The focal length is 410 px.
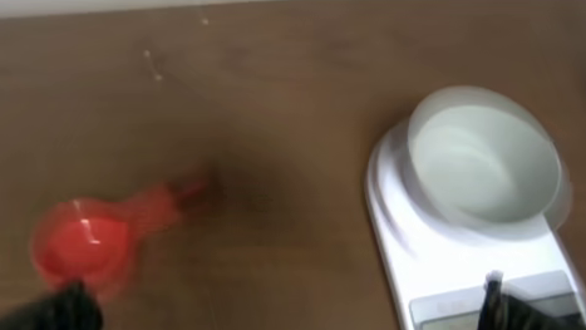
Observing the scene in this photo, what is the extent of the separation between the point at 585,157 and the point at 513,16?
21.5cm

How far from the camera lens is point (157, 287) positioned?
0.32 m

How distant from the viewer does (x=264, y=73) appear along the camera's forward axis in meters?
0.45

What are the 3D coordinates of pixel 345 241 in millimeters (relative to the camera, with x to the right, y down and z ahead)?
(46, 67, 355)

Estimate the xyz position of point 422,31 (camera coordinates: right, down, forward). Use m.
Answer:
(0.158, -0.163, 0.499)

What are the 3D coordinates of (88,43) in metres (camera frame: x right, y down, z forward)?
(-0.227, -0.135, 0.450)

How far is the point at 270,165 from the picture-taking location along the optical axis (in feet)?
1.27

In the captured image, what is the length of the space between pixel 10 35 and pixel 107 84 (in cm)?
13.7

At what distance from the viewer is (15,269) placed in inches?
12.70

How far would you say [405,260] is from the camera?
0.33m

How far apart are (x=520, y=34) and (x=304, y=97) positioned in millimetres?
300

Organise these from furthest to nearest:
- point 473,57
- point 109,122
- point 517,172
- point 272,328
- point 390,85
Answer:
point 473,57 → point 390,85 → point 109,122 → point 517,172 → point 272,328

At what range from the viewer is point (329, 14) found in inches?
19.75

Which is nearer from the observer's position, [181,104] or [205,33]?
[181,104]

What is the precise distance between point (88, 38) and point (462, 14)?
454 mm

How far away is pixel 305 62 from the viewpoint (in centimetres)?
45.9

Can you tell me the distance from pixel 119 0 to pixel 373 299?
0.43 metres

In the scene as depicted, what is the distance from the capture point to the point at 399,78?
17.98 inches

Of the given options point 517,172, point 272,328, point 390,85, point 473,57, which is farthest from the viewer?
point 473,57

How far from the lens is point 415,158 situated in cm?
30.5

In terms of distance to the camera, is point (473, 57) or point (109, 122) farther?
point (473, 57)

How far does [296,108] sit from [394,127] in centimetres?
10.1

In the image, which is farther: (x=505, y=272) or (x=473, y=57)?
(x=473, y=57)
